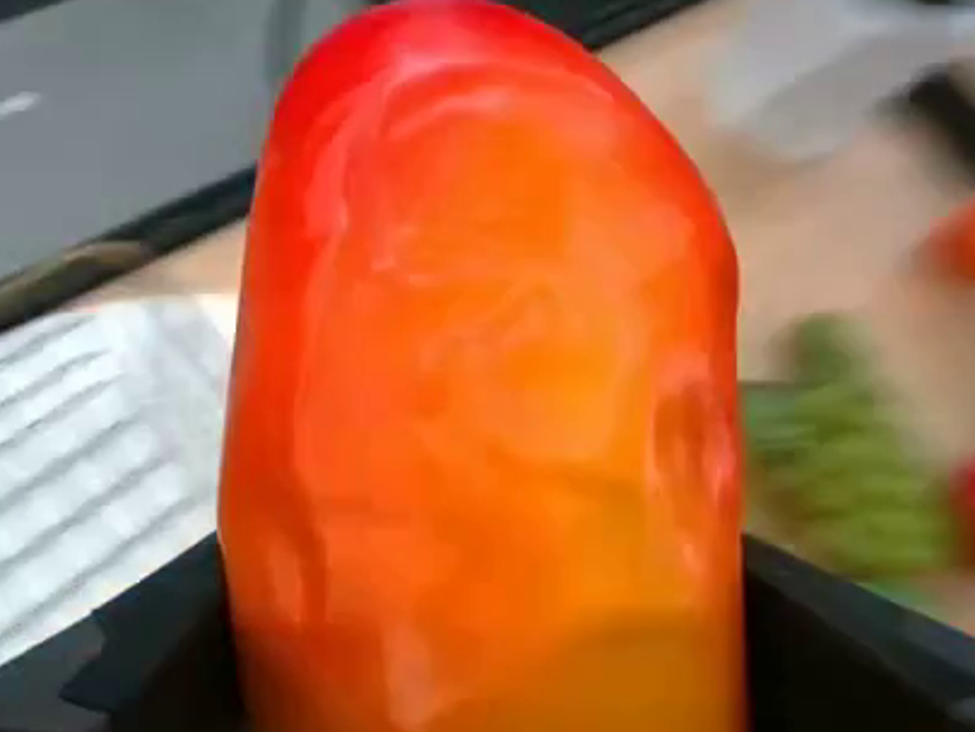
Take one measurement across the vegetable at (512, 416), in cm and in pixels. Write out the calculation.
True span ≈ 5.2 cm
Edge pixels: (229, 423), (735, 411)
Span in pixels = √((735 − 229)² + (423 − 411)²) = 506 px
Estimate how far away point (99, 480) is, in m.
0.407
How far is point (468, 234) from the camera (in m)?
0.075
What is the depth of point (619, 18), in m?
0.562
